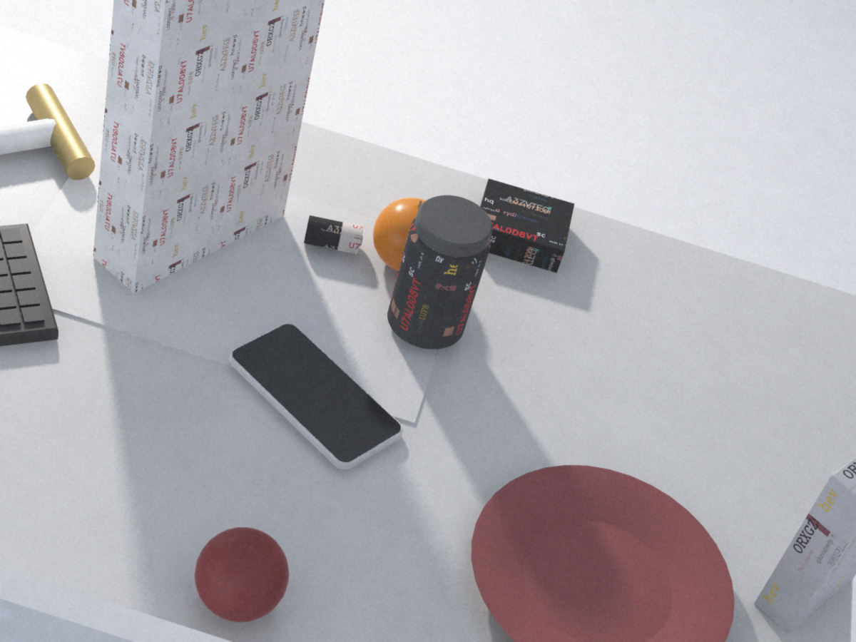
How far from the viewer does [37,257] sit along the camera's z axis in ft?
4.352

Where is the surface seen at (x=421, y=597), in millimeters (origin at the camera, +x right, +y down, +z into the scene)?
(-5, 207, 1177)

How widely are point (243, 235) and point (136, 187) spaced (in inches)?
6.62

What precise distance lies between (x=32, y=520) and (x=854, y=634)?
4.158ft

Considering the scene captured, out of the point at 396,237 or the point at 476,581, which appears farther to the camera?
the point at 396,237

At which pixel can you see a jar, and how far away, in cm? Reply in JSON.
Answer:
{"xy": [440, 272], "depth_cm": 129.0}

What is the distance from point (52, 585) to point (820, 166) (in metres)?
2.140

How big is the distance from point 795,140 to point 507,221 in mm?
1509

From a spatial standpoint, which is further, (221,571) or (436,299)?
(436,299)

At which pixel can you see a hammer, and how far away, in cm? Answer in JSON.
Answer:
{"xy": [48, 133], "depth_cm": 142.5}

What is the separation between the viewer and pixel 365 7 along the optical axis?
285.0 cm

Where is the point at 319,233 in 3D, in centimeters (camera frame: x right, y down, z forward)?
(-9.7, -7.8, 140.6)

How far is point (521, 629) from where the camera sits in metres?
1.157

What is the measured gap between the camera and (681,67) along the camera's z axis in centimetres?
292.7

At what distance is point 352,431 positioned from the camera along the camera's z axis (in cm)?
126.5

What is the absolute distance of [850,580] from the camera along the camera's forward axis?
1.275 m

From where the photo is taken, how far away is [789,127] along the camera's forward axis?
2860mm

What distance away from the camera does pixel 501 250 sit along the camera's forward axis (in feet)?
4.801

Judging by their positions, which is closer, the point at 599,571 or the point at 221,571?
the point at 221,571
